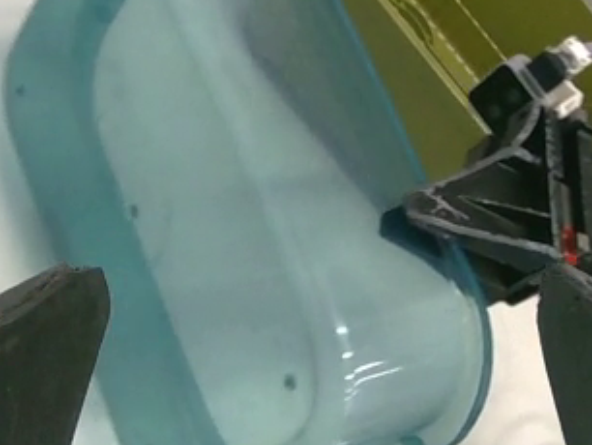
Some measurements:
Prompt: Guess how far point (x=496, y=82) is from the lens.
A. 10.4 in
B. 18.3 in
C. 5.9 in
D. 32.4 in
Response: B. 18.3 in

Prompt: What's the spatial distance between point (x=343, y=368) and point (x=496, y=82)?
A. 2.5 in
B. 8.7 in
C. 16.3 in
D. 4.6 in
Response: B. 8.7 in

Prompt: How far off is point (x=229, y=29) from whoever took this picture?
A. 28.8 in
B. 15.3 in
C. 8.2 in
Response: B. 15.3 in

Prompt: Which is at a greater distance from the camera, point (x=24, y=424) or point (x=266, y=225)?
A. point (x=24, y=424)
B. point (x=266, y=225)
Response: B. point (x=266, y=225)

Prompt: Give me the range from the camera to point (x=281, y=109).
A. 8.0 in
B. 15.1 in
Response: B. 15.1 in

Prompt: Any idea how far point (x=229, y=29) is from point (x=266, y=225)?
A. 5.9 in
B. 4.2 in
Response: B. 4.2 in

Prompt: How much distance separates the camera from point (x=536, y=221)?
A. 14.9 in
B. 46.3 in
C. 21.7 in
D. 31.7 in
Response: A. 14.9 in

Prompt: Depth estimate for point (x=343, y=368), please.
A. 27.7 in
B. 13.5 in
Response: B. 13.5 in

